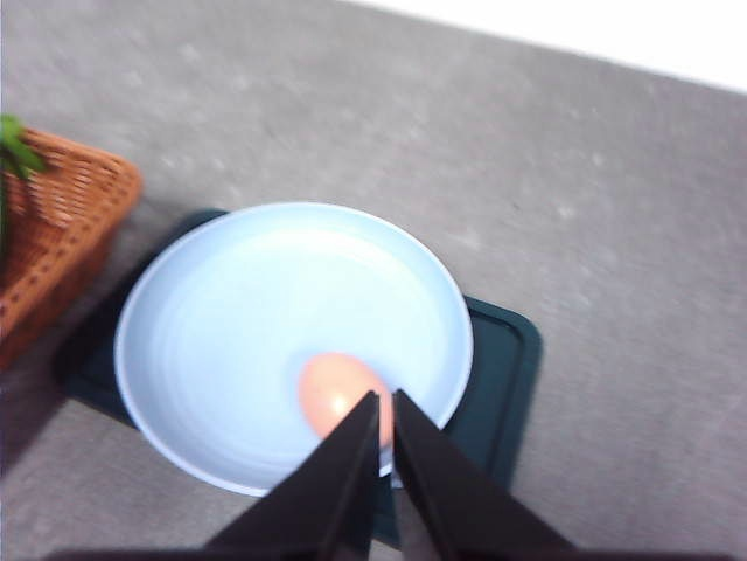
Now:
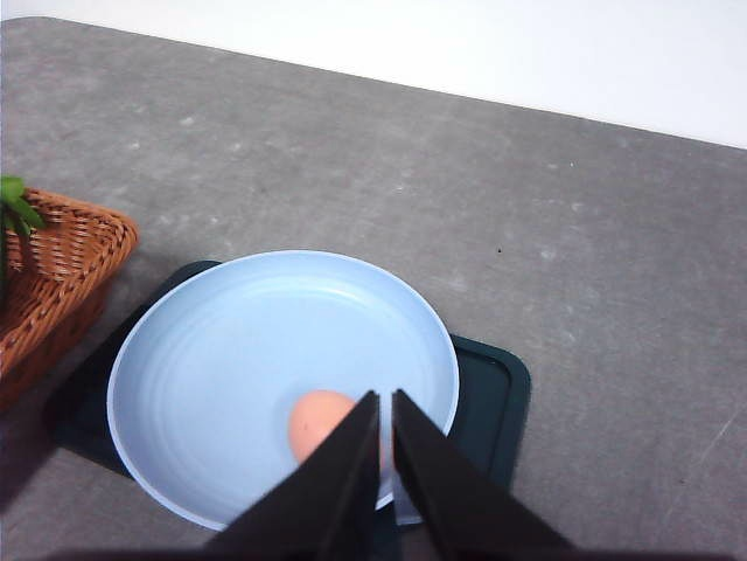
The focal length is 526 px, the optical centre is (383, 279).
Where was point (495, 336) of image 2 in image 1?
[509, 297]
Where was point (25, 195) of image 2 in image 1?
[22, 136]
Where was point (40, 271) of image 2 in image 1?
[41, 216]
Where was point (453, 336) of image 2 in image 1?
[466, 297]
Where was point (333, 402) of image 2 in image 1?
[343, 366]
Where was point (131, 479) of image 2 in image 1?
[141, 434]
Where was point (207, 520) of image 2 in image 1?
[215, 478]
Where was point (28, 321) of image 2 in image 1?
[33, 274]
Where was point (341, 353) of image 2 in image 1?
[352, 312]
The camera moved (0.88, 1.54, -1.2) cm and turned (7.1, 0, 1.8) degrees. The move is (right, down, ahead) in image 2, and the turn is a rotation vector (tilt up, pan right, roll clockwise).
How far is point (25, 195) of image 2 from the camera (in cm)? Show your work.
In image 1: (22, 136)
Lens distortion: small
With the camera's turn undone = (22, 136) rotated by (-7.1, 0, -1.8) degrees = (27, 215)
Shift in y = 215 − 195 = 20 px
Pixels from centre = 215 − 279 = -64 px
Depth = (focal length × move down − pixels from centre × move ahead) ÷ shift = (526 × 1.54 − (-64) × (-1.2)) ÷ 20 = (810.04 − 76.8) ÷ 20 = 733.24 ÷ 20 = 36.7 cm
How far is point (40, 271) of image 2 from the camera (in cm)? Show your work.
In image 1: (41, 216)
Lens distortion: small
With the camera's turn undone = (41, 216) rotated by (-7.1, 0, -1.8) degrees = (42, 292)
Shift in y = 292 − 271 = 21 px
Pixels from centre = 292 − 279 = 13 px
Depth = (focal length × move down − pixels from centre × move ahead) ÷ shift = (526 × 1.54 − 13 × (-1.2)) ÷ 21 = (810.04 − (-15.6)) ÷ 21 = 825.64 ÷ 21 = 39.3 cm
